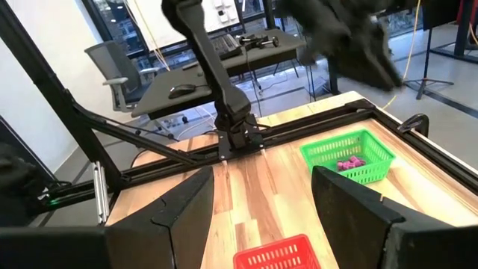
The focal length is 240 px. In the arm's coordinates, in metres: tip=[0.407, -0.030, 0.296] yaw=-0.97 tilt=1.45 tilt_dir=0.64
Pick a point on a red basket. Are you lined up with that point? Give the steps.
Red basket: at (289, 253)
Going straight down, the gripper lands: below the image
Gap right in the image ≈ -0.011 m
Gap up in the image ≈ 0.143 m
Image right, in the arm's axes = (cos(yaw), sin(yaw)) = (cos(-0.97), sin(-0.97)) = (0.565, -0.825)
Image up, in the arm's axes = (-sin(yaw), cos(yaw)) = (0.825, 0.565)
Move = gap right × image right + gap up × image up = -0.011 × (0.565, -0.825) + 0.143 × (0.825, 0.565) = (0.112, 0.090) m
Goal = tip + move = (0.407, -0.030) + (0.112, 0.090) = (0.519, 0.060) m
Length of the move = √(0.112² + 0.090²) = 0.144 m
Lined up (within 0.02 m)? 0.144 ≥ 0.02, so no
